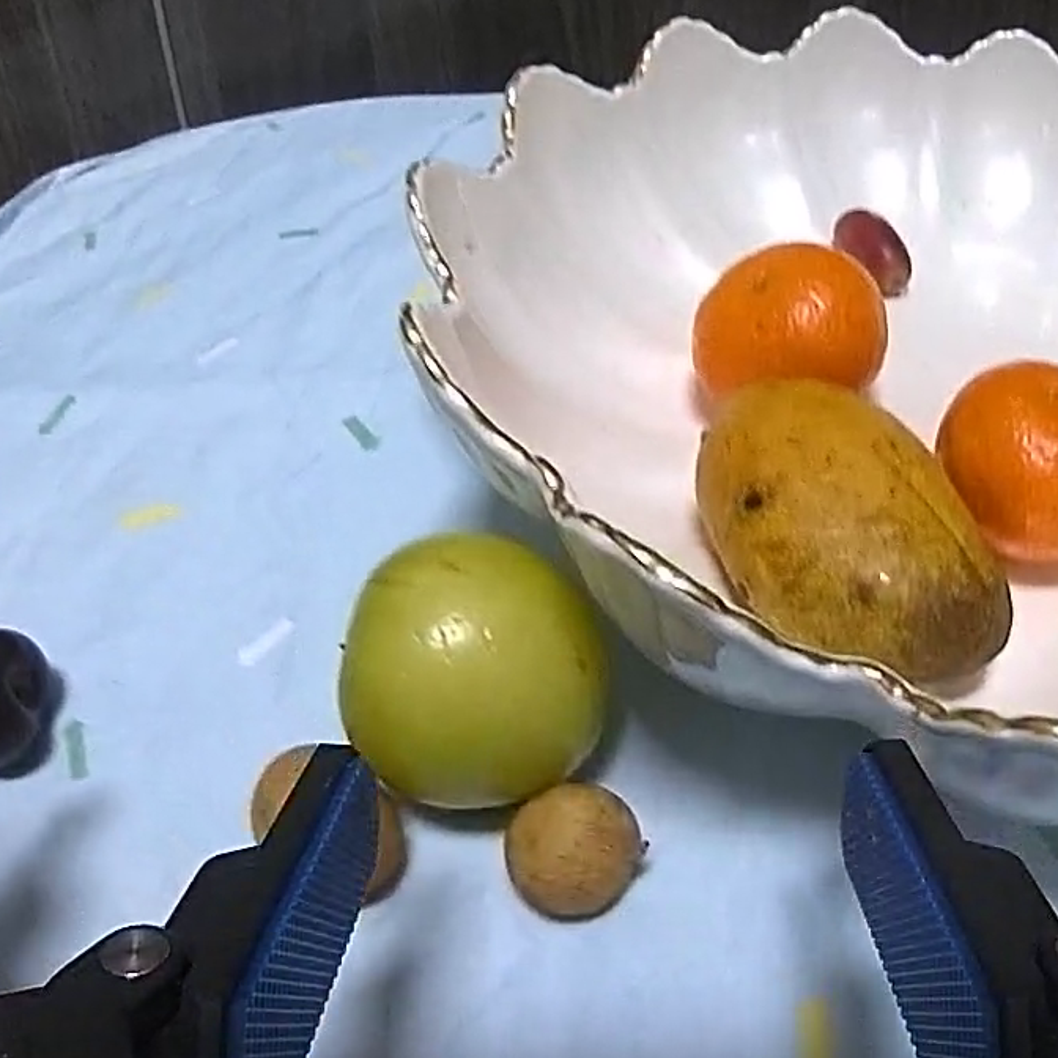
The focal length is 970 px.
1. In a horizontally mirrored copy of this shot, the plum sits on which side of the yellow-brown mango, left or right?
right
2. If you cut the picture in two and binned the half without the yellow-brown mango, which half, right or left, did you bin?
left
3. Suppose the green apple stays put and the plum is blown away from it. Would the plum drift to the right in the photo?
no
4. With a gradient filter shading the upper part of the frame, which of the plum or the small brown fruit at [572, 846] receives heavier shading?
the plum
